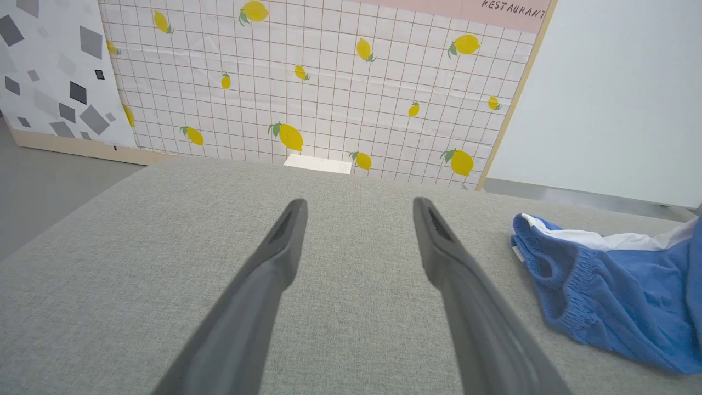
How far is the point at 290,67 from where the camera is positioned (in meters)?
0.788

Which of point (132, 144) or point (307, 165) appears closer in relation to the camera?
point (307, 165)

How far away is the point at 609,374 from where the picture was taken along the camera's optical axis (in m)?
0.187

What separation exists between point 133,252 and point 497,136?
3.069 ft

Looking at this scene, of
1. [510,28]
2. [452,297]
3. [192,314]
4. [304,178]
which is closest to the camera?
[452,297]

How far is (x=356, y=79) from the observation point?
795 millimetres

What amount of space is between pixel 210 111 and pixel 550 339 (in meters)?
0.992

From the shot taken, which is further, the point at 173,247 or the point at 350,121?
the point at 350,121

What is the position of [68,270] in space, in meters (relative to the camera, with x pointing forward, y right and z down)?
(0.222, -0.248, 0.073)

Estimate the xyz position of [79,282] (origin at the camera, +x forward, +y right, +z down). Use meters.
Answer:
(0.211, -0.226, 0.080)

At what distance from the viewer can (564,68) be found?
86.2 centimetres

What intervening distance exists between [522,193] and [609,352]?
3.509 ft

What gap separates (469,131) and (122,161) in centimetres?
128.7

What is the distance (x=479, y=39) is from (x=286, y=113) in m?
0.604

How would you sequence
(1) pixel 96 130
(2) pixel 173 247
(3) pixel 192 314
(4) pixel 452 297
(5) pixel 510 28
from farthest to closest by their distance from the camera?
(1) pixel 96 130, (5) pixel 510 28, (2) pixel 173 247, (3) pixel 192 314, (4) pixel 452 297

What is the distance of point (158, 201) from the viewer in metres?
0.314

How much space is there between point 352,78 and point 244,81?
332mm

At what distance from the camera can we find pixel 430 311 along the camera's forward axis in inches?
8.60

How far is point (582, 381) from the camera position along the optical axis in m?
0.182

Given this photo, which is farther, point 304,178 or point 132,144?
point 132,144

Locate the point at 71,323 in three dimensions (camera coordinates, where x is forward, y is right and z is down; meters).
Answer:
(0.181, -0.203, 0.100)

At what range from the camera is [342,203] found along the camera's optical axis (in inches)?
13.33

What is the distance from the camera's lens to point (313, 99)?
2.738 ft
